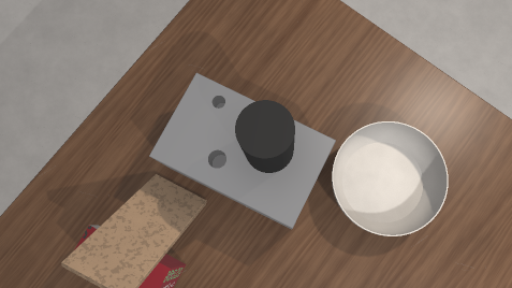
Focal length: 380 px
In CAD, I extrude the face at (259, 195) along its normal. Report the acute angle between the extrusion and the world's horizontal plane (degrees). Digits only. 90
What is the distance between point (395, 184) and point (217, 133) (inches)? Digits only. 7.2
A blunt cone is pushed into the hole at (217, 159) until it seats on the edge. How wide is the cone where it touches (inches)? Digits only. 0.6
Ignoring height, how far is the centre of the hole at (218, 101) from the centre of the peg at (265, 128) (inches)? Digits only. 2.5
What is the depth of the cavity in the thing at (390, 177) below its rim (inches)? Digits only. 1.1
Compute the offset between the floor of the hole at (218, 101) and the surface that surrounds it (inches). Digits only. 0.8
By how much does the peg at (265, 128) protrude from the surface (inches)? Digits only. 2.5
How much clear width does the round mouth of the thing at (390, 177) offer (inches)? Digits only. 4.2
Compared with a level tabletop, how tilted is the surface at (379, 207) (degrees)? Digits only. 0
